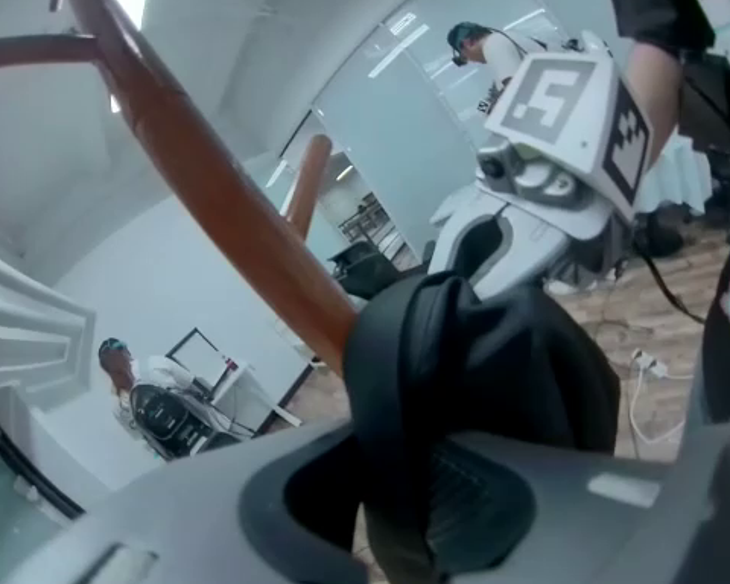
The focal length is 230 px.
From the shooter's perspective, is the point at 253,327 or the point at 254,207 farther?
the point at 253,327

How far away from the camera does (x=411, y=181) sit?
87.38 inches

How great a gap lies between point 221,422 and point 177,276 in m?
1.62

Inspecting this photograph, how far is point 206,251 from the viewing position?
7.076 ft

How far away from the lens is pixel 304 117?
7.605 ft

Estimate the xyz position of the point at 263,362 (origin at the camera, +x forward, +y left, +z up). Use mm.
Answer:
(2312, 1099, -754)

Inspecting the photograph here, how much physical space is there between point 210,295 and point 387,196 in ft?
7.05

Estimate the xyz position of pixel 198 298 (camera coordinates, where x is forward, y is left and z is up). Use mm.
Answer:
(2037, 1668, -50)

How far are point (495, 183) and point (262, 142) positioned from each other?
3653 millimetres

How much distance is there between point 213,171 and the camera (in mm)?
84

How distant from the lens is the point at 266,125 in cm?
255.1

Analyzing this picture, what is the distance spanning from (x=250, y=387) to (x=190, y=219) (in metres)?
1.85

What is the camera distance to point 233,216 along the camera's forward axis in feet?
0.29

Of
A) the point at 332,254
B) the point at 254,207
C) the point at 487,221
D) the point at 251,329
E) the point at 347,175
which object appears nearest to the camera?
the point at 254,207

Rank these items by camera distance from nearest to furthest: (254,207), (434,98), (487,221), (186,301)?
(254,207) → (487,221) → (434,98) → (186,301)

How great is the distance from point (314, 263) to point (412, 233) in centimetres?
268.8

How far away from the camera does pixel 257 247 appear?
0.09 m

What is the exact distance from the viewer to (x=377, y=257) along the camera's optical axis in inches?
49.16

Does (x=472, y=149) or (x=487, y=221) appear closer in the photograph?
(x=487, y=221)

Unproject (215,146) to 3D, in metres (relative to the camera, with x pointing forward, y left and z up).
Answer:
(0.085, 0.068, 0.066)

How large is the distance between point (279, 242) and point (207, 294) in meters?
2.54

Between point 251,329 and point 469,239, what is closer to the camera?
point 469,239

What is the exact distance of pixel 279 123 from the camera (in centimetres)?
247.3
